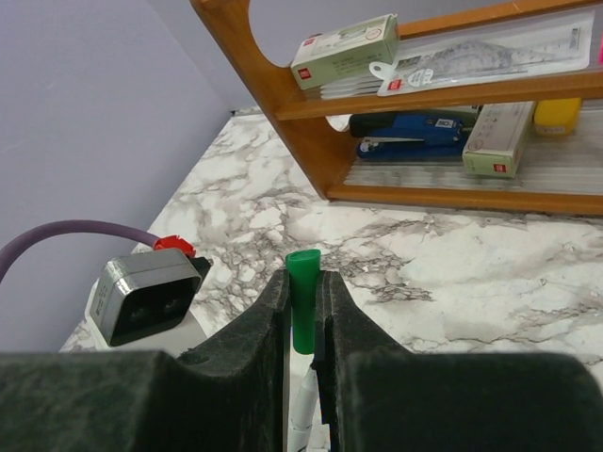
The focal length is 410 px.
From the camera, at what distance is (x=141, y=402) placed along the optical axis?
0.032 m

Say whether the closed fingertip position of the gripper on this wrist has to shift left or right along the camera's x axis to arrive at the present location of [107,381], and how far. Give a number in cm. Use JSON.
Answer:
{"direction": "left", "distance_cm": 1.8}

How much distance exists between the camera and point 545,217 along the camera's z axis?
1.318 ft

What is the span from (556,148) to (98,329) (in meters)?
0.473

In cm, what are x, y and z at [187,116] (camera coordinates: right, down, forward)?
(-23.3, -22.5, 85.4)

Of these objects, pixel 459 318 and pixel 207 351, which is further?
pixel 459 318

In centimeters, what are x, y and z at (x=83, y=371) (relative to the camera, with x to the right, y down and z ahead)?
(-1.8, 1.2, 3.4)

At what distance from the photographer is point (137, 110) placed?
77.1cm

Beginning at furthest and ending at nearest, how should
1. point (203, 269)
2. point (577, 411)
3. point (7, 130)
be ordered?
point (7, 130) > point (203, 269) > point (577, 411)

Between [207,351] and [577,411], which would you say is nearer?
[577,411]

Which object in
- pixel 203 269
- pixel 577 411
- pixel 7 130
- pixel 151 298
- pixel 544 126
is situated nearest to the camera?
pixel 577 411

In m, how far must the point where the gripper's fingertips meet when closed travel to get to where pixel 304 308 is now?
0.018

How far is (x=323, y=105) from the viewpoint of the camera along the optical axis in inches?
16.71

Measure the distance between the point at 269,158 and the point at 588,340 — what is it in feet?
1.751

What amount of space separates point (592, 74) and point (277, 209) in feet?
1.396

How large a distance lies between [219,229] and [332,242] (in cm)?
21.6

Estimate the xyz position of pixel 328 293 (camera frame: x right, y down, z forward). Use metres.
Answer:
(0.008, 0.019, 0.115)

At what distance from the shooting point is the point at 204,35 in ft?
2.554

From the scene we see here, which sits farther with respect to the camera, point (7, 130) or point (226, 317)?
point (7, 130)

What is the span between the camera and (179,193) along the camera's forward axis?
0.786 meters

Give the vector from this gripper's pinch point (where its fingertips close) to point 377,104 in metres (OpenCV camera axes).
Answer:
(0.070, -0.135, 0.235)

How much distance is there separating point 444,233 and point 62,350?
61.0 centimetres

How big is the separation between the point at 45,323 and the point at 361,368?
781 mm

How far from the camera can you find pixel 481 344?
35.8 centimetres

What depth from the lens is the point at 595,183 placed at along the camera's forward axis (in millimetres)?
394

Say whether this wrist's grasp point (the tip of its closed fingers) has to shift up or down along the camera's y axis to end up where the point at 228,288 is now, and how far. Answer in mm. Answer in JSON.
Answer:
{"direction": "down", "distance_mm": 66}

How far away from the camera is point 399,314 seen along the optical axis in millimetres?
416
